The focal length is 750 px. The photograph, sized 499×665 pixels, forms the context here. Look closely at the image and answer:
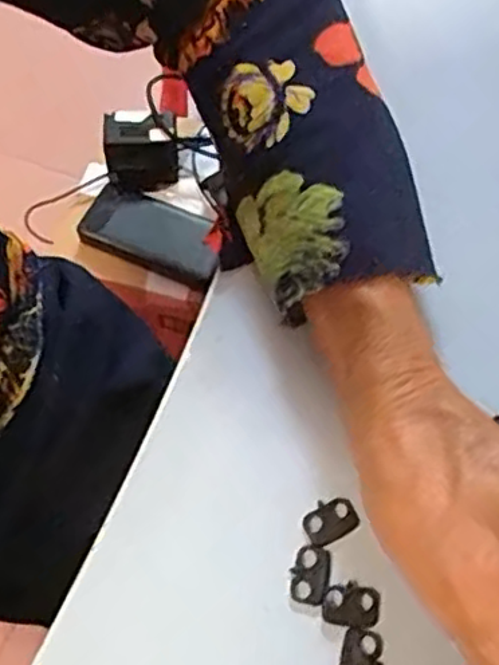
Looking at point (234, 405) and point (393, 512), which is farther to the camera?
point (234, 405)

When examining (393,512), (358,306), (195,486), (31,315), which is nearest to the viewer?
(393,512)

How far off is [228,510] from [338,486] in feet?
0.132

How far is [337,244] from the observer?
26.4 cm

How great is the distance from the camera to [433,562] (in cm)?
20.1

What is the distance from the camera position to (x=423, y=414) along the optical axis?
0.225 m

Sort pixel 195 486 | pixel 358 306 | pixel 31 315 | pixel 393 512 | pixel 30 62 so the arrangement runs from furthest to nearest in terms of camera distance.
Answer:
pixel 30 62 > pixel 31 315 > pixel 195 486 > pixel 358 306 > pixel 393 512

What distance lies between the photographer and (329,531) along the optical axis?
270 millimetres

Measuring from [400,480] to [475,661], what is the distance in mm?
47

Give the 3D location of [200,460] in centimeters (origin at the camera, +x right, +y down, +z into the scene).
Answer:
(-1.8, 4.7, 28.3)

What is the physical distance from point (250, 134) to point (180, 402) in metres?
0.107

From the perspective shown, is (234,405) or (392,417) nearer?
(392,417)

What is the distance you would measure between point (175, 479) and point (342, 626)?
0.248 ft

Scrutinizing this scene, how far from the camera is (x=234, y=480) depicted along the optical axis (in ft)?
0.917

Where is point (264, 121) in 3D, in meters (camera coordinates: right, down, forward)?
(0.006, -0.081, 0.284)

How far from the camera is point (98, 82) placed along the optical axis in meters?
0.824

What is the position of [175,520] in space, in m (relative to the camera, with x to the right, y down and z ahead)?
(-0.026, 0.066, 0.274)

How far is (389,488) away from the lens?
0.218m

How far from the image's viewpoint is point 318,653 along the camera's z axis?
253mm

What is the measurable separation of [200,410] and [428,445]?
99mm

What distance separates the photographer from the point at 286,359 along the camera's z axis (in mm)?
296

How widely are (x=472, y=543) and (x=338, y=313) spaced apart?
8.8 centimetres

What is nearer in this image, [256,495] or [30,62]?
[256,495]
